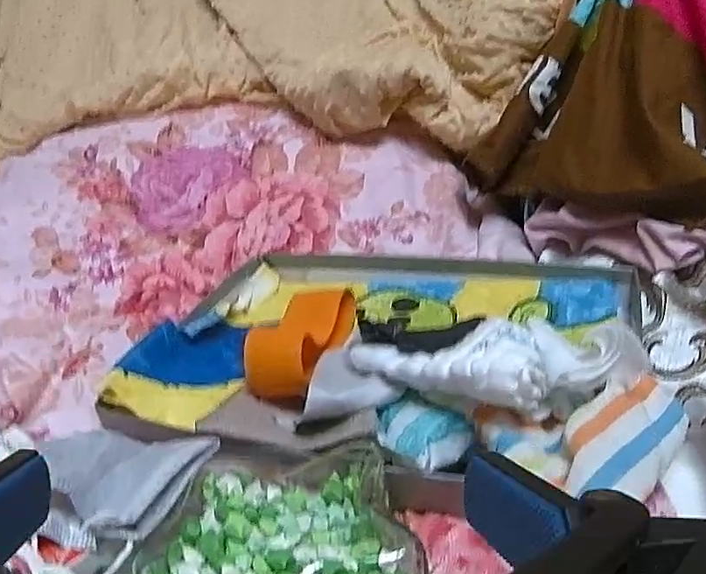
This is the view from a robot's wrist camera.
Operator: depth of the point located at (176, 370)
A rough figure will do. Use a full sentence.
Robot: The photo places the point located at (176, 370) at a depth of 0.50 m.
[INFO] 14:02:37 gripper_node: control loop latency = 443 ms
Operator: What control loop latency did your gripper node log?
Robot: The logged control loop latency was 443 ms.
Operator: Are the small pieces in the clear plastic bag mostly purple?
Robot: No, they're mostly green.
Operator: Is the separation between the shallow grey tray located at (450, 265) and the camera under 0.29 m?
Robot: no
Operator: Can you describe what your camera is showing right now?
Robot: A shallow tray holding an orange strip, white braided material and striped fabric bundles sits on a pink floral sheet, with a clear bag of green and white pieces in front of it and my gripper's jaws at the bottom edge.
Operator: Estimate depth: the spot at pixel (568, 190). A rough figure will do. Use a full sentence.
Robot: In this image, the depth of the spot at pixel (568, 190) is roughly 0.55 m.
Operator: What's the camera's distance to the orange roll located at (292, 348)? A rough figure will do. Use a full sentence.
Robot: The orange roll located at (292, 348) lies at roughly 0.39 m from the camera.
